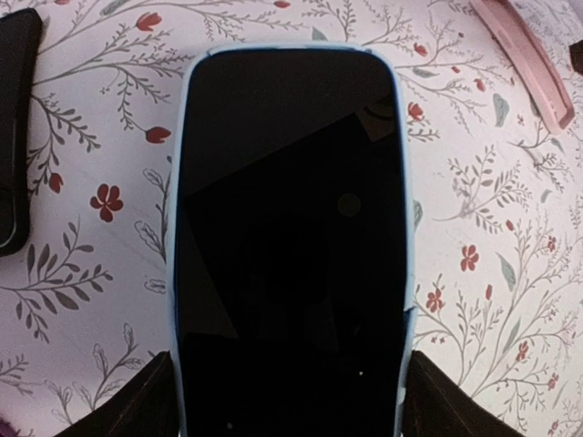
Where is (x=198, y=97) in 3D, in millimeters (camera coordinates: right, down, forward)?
(-30, -39, 95)

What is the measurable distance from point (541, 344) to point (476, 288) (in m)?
0.10

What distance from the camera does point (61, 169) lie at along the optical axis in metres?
0.12

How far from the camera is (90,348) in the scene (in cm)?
11.5

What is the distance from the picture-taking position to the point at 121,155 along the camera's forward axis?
13.0cm

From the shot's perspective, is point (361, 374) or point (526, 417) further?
point (526, 417)

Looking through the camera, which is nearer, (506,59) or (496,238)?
(496,238)

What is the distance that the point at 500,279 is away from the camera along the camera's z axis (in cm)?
16.8

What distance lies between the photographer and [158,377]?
0.08 m

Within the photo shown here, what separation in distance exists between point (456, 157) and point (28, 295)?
0.25 m

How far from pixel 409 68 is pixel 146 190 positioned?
0.555 ft

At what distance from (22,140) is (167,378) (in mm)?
134

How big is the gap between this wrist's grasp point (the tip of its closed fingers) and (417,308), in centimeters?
9.0

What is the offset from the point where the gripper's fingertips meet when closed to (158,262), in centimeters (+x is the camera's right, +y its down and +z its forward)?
(-5.8, -3.0, 3.4)

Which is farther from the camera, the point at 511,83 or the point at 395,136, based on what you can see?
the point at 511,83

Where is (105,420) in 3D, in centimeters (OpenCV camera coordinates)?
(-4.2, 4.8, 5.2)

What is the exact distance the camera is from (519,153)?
188mm

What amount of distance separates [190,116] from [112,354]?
11.0 centimetres

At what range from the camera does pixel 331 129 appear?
0.310 ft

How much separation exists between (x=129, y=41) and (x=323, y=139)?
0.425ft

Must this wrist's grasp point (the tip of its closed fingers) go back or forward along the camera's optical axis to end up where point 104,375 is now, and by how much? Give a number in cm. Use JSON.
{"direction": "forward", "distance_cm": 2.1}

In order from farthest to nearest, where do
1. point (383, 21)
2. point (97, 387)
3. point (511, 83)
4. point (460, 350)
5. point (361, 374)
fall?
1. point (511, 83)
2. point (383, 21)
3. point (460, 350)
4. point (97, 387)
5. point (361, 374)

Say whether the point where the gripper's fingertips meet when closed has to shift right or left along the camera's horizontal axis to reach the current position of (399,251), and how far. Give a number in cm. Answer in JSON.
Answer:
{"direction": "right", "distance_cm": 3.3}

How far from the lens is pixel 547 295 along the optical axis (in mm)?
179

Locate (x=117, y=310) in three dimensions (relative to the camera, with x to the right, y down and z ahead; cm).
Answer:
(-7.7, 4.3, 12.1)

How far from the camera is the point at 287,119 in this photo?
95 mm

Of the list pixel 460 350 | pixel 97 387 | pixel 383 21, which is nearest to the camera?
pixel 97 387
